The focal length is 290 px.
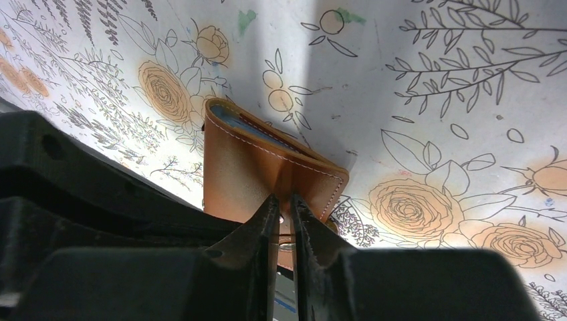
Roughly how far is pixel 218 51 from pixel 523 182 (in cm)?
12.9

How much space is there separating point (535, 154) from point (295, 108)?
8.7 cm

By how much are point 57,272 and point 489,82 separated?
108mm

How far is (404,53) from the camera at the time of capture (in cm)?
9.2

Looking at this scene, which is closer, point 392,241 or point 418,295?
point 418,295

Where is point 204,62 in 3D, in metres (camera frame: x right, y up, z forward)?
(-0.039, 0.048, 0.137)

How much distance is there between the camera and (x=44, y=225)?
2.59 inches

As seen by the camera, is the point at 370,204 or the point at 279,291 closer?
the point at 370,204

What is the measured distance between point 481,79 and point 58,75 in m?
0.276

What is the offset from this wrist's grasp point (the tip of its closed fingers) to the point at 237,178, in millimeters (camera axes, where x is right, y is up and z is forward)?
(-26, 10, 6)

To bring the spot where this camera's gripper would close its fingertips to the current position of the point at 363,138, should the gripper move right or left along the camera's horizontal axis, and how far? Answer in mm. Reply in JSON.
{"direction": "right", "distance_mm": 33}

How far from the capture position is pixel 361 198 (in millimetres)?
144

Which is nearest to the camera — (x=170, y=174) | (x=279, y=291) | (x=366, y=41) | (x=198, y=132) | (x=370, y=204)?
(x=366, y=41)

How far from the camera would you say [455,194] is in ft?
0.378

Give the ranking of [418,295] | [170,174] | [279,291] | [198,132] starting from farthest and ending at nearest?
[279,291]
[170,174]
[198,132]
[418,295]

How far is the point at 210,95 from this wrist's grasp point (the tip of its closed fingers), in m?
0.066

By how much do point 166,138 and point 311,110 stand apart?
12.1 cm

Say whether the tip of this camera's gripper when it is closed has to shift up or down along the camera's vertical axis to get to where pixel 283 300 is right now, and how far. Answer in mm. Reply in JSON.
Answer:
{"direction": "down", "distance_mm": 119}

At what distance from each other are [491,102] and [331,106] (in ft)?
0.178

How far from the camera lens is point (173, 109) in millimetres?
174

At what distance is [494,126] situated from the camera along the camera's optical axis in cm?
9.2

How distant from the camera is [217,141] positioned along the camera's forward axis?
14.5 centimetres

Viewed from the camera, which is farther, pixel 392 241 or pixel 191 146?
pixel 191 146

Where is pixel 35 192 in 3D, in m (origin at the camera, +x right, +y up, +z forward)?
(-0.064, -0.007, 0.073)

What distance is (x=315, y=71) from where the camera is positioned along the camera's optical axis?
11.1 cm

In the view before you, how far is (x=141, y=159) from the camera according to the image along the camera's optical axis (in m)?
0.245

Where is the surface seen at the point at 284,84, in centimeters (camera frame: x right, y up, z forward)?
(-0.1, 3.4, 12.3)
